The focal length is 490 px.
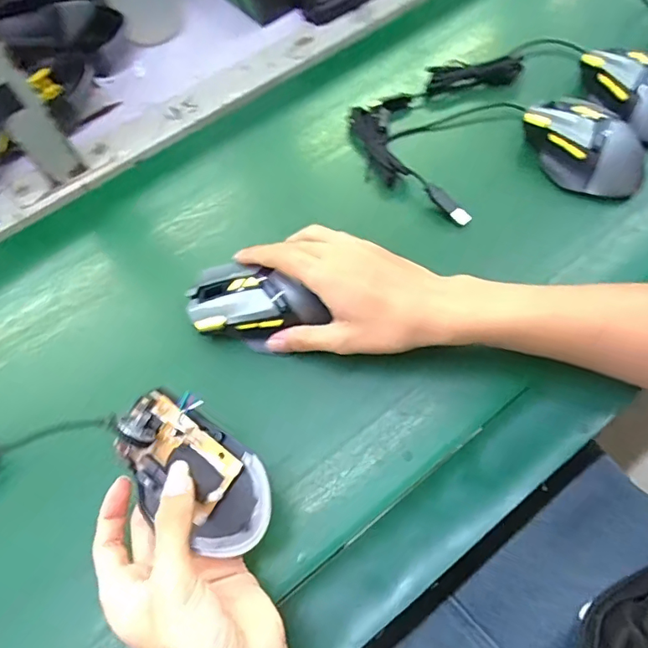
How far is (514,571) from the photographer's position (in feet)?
1.322

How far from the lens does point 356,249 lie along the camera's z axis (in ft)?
1.154

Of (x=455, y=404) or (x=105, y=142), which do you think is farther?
(x=105, y=142)

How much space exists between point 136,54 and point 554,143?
452 mm

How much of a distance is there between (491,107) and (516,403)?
301 millimetres

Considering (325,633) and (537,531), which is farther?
(537,531)

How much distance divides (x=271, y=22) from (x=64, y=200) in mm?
303

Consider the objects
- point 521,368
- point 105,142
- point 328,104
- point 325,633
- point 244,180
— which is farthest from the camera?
point 244,180

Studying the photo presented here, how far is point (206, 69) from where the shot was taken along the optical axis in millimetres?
536

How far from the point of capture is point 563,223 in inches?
16.78

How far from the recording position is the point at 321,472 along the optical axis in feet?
1.134

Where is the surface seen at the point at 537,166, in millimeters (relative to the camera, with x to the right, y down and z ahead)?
(195, -144, 447)

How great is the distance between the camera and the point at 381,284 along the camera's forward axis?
1.110 feet

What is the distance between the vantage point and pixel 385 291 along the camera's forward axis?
0.336 metres

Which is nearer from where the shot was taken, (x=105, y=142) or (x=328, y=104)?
(x=105, y=142)

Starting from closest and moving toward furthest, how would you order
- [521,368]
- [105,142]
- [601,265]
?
[521,368]
[601,265]
[105,142]

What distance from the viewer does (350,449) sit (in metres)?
0.351

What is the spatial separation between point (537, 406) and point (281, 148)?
421mm

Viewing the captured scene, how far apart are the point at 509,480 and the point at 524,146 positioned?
0.307 m

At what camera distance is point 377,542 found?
322mm

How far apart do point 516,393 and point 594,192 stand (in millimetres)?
204

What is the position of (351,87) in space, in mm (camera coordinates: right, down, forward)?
(29, -254, 525)

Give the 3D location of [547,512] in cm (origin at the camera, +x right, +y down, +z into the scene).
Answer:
(19.5, 16.5, 42.8)
